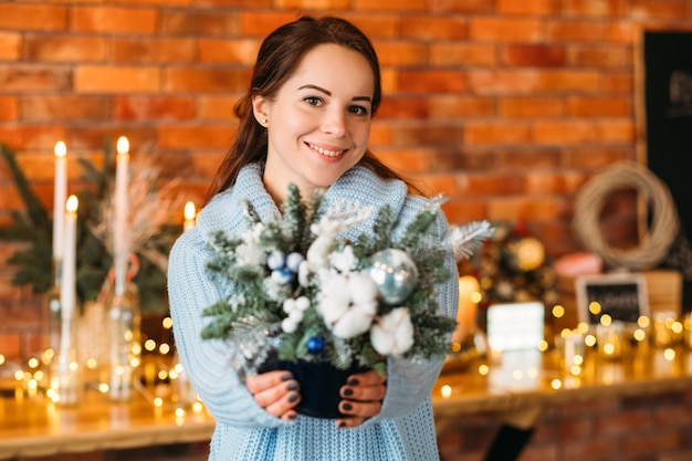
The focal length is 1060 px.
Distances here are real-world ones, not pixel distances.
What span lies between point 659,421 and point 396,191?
2.09 metres

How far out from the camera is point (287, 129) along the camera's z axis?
5.20ft

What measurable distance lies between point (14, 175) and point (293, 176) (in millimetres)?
1030

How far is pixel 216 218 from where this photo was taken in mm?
1641

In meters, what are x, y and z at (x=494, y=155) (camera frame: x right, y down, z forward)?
(0.43, -0.22, 3.08)

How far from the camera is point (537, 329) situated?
2.82 m

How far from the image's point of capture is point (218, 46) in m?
2.71

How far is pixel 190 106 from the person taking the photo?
2703 mm

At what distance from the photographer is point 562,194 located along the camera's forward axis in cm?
317

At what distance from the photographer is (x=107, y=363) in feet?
7.68

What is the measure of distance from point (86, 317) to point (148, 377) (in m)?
0.19

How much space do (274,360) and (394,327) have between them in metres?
0.17

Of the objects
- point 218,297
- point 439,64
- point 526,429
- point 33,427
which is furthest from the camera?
point 439,64

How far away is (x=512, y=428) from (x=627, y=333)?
0.46 meters

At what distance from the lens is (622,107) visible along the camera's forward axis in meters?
3.22

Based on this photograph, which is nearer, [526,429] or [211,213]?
[211,213]

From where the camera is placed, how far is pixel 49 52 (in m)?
2.55

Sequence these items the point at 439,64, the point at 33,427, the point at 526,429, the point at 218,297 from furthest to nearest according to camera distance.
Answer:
the point at 439,64 → the point at 526,429 → the point at 33,427 → the point at 218,297

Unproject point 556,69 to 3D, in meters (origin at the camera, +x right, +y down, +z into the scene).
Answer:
(0.63, -0.48, 3.14)

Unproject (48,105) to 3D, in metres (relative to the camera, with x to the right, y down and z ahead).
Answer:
(-0.72, -0.30, 2.56)

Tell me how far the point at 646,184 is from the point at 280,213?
5.95ft

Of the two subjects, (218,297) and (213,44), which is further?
(213,44)

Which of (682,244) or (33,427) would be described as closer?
(33,427)
